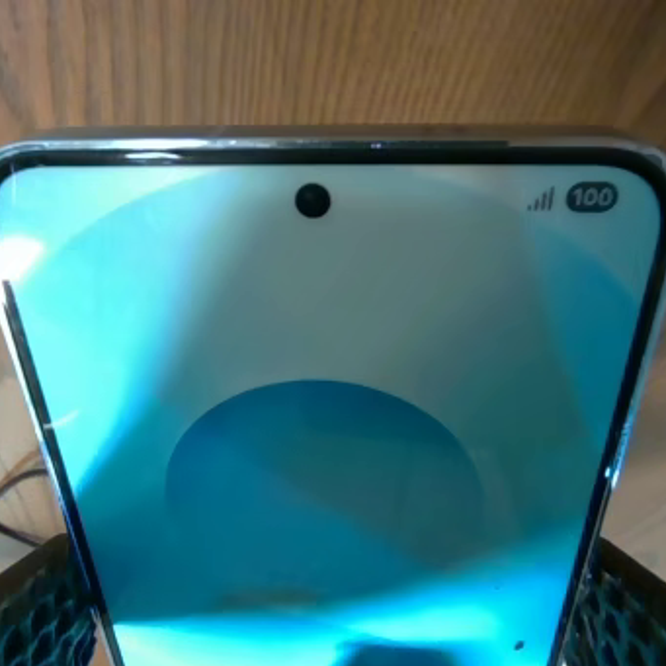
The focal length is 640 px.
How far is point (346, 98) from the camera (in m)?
0.202
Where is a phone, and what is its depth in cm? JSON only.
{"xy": [331, 319], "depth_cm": 6.9}
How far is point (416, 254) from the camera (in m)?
0.065
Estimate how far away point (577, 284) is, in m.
0.065
